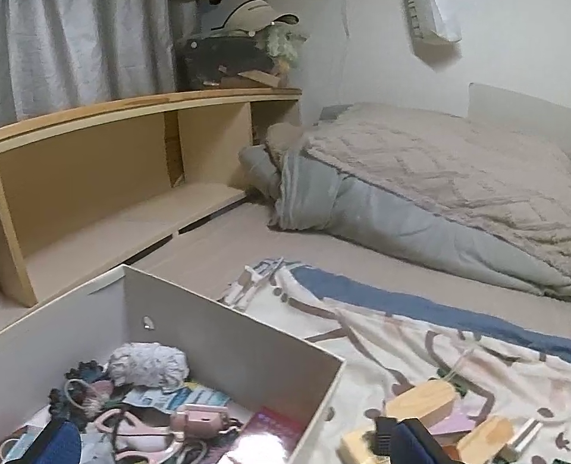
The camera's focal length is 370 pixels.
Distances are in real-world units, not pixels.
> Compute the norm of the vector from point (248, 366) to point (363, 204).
51.5 centimeters.
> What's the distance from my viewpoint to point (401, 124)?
88.4 centimeters.
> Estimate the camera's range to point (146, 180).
99.4 centimeters.
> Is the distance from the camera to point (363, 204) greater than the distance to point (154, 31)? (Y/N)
N.
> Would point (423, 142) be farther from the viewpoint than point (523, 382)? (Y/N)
Y.
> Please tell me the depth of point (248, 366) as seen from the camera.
33.1 centimeters.
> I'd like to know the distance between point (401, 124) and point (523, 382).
68.2 centimeters.
